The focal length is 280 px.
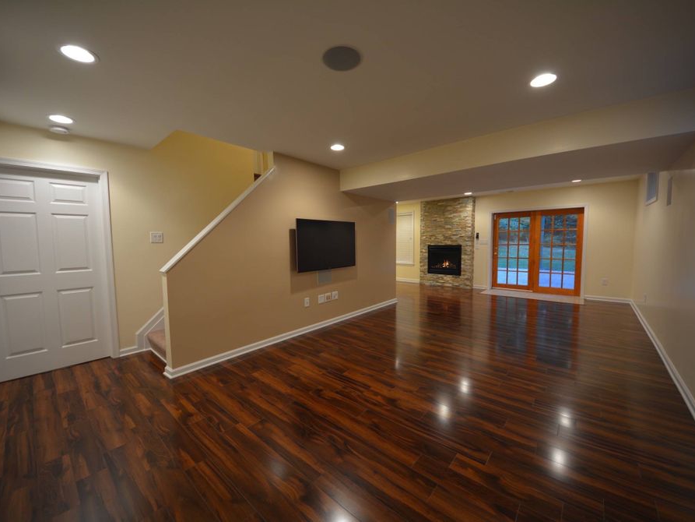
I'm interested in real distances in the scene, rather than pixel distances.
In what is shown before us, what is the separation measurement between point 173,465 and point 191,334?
1.40 metres

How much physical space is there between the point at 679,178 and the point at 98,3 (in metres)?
4.68

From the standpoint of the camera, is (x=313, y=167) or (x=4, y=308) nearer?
(x=4, y=308)

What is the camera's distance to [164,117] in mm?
2470

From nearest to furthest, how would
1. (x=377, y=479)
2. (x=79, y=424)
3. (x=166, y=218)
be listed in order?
(x=377, y=479), (x=79, y=424), (x=166, y=218)

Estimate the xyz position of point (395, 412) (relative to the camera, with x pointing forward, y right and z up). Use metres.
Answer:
(2.14, 0.37, -1.15)

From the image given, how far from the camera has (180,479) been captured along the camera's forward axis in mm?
1572

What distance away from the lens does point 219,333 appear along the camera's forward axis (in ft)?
10.2

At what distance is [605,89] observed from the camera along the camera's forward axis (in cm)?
207

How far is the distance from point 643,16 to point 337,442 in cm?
289

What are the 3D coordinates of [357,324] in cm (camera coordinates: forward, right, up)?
(439, 16, -99)

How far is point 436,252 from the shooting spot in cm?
772

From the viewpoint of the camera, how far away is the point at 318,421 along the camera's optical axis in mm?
2055

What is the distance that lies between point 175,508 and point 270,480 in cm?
46

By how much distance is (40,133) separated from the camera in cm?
274

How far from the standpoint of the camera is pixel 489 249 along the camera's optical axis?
701 centimetres

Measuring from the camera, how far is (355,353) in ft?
10.8

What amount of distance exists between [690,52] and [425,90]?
151 centimetres

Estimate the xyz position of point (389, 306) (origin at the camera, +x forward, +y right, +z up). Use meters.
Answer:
(5.49, 0.83, -0.89)

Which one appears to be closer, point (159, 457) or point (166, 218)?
point (159, 457)

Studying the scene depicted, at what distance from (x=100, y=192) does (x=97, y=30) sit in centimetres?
217

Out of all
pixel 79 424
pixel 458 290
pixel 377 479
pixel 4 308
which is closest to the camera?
pixel 377 479

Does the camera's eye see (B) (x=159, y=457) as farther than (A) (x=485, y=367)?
No
